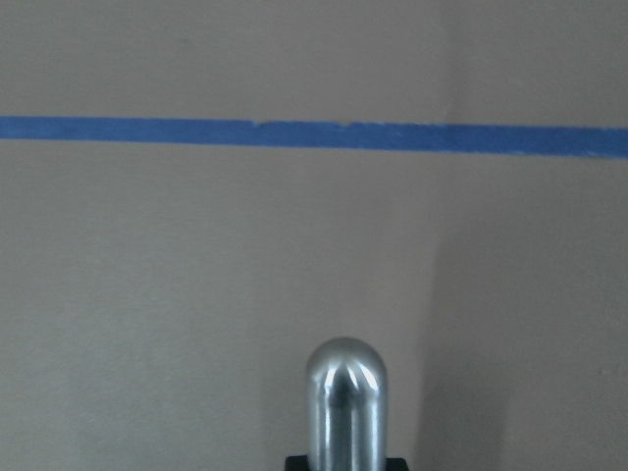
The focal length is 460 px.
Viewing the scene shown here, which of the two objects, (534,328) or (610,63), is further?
(534,328)

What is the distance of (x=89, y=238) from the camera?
0.204 metres

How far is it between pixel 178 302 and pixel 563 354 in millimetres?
157

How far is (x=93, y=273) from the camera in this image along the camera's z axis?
0.685 ft

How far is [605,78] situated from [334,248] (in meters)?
0.107

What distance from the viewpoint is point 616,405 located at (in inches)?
6.67

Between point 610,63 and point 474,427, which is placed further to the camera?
point 474,427

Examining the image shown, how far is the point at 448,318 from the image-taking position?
0.175 m

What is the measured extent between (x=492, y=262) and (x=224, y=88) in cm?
11.9

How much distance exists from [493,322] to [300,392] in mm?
86

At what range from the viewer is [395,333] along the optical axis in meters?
0.180

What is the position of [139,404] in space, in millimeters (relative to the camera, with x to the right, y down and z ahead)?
(-85, 81, 222)

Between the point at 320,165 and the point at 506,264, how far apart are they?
0.077m

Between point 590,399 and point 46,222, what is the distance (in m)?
0.239

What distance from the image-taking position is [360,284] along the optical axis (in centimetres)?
18.0

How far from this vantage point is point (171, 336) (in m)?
0.207

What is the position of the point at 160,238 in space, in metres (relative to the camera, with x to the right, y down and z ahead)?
(-0.066, 0.000, 0.196)

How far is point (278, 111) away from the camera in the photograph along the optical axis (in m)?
0.171

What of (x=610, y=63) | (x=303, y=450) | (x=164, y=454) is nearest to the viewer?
(x=610, y=63)

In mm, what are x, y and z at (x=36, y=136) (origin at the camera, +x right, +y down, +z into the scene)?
(-121, -44, 198)

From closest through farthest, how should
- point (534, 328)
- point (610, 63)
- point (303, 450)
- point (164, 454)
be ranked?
point (610, 63)
point (534, 328)
point (303, 450)
point (164, 454)

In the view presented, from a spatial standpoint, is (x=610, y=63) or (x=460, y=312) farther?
(x=460, y=312)

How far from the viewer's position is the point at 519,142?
0.155 metres
